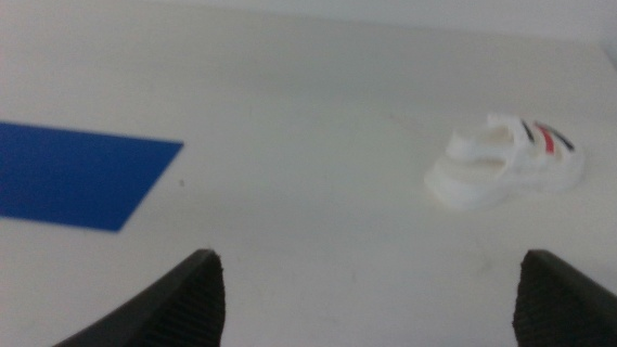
To be level with the shoe at (506, 165), the gripper must still advance 21.3 cm.
Relative to the jaws, the side-to-side position of the shoe at (506, 165) is 10.2 cm to the right.
